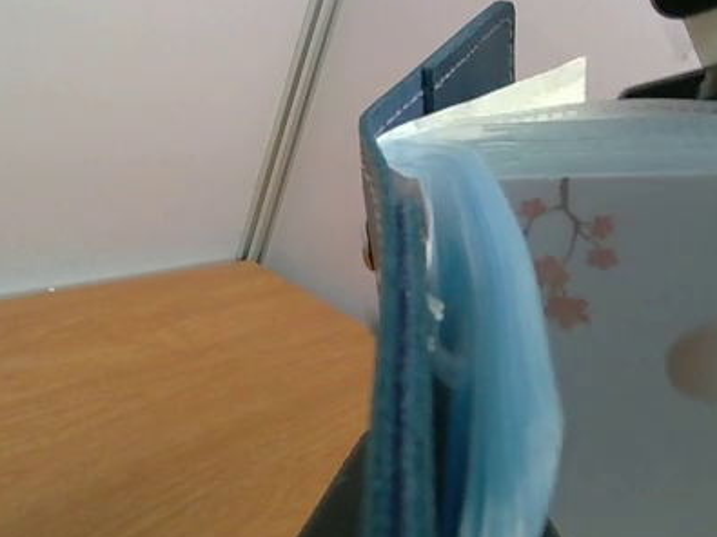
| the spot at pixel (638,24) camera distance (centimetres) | 71 |
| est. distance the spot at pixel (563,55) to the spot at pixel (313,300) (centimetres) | 43 |
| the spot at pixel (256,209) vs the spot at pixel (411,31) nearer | spot at pixel (411,31) |
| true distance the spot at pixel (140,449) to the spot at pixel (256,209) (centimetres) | 49 |
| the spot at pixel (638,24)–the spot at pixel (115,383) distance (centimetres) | 61 |
